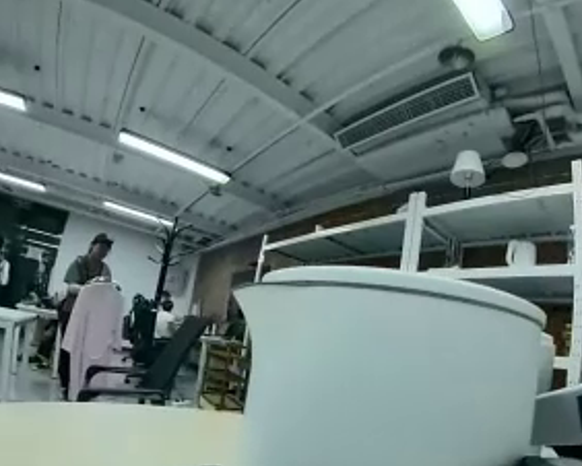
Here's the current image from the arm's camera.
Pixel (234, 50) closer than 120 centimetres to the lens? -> no
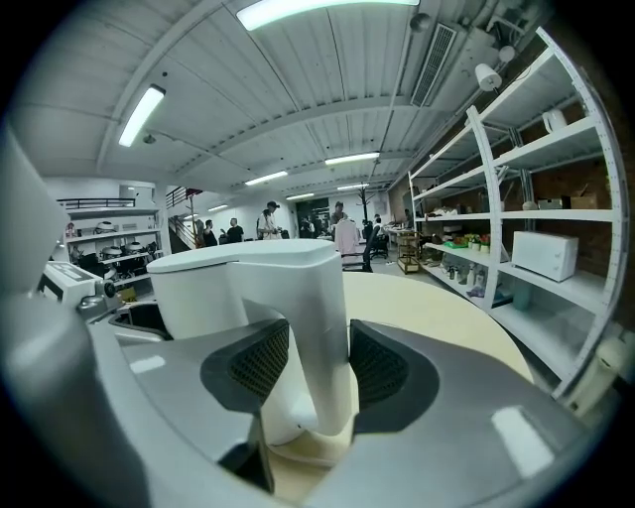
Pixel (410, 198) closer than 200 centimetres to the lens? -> no
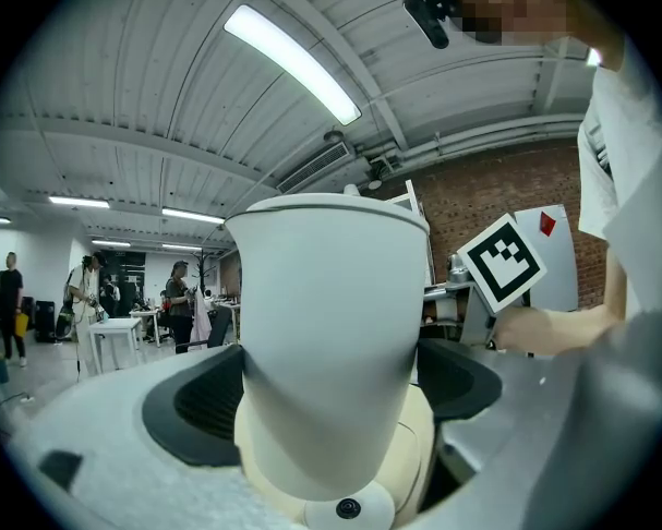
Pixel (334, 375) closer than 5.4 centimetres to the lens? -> no
